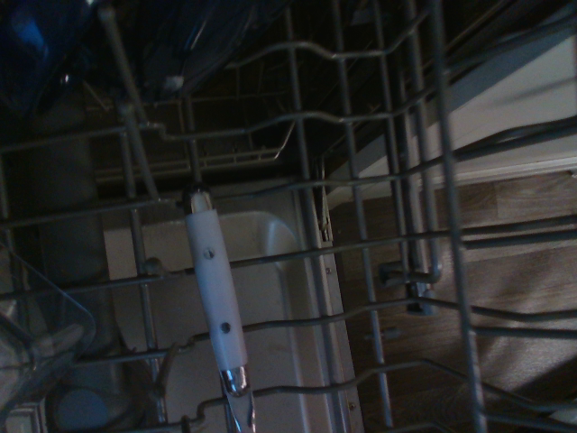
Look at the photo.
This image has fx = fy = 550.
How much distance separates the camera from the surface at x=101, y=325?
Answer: 0.235m
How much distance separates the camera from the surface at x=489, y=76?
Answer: 0.339m
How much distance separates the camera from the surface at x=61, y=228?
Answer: 0.229m
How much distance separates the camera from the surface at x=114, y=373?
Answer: 0.242m
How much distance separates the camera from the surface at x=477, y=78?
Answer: 0.349m
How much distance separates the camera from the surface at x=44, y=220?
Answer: 0.224m
